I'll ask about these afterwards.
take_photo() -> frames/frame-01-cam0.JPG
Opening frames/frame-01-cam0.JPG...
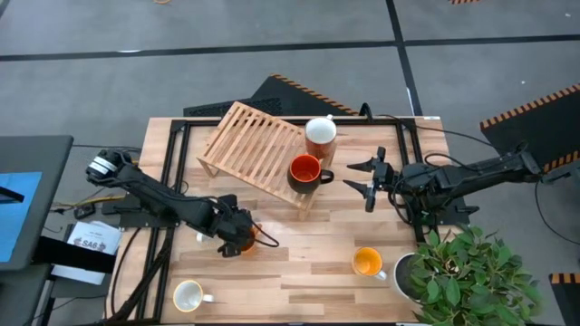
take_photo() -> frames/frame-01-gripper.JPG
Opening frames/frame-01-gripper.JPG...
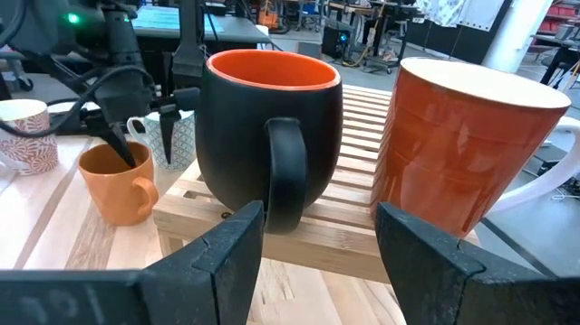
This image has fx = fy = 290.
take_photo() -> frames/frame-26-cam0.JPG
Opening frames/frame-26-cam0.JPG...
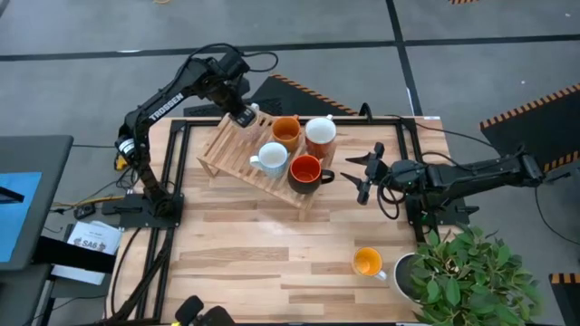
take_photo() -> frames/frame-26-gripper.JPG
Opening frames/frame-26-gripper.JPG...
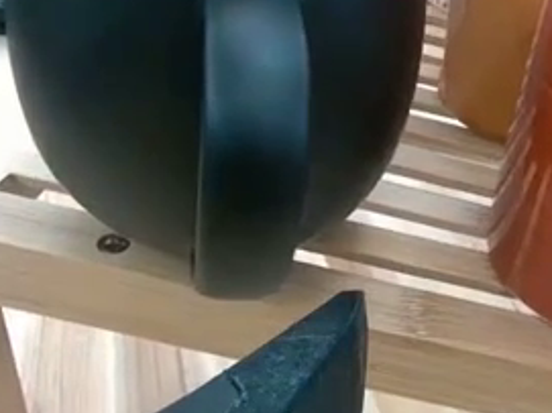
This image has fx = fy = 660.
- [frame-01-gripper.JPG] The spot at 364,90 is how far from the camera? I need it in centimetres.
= 52.6
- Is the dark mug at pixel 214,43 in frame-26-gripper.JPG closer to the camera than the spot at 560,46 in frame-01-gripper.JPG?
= yes
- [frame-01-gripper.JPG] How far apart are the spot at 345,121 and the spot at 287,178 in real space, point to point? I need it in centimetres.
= 28.7
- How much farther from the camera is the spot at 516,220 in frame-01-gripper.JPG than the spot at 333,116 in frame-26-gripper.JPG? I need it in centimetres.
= 166.3
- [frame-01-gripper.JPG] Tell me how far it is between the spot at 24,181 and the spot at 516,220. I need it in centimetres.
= 231.4
